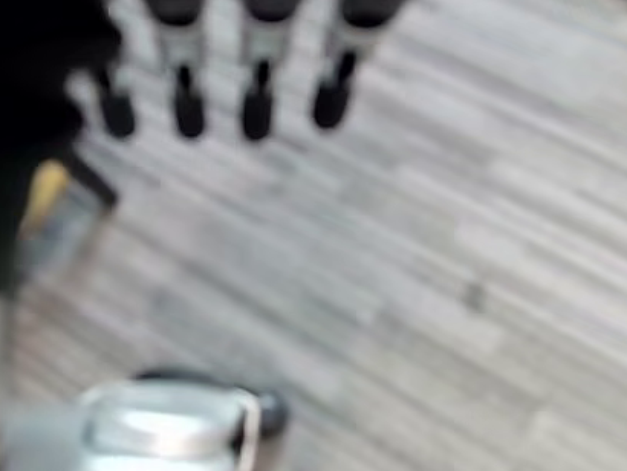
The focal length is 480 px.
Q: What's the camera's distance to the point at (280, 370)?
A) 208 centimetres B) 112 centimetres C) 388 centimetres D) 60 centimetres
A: D) 60 centimetres
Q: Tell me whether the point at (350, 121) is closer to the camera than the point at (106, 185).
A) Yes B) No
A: B) No
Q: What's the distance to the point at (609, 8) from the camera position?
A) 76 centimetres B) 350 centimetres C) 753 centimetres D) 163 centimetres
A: A) 76 centimetres
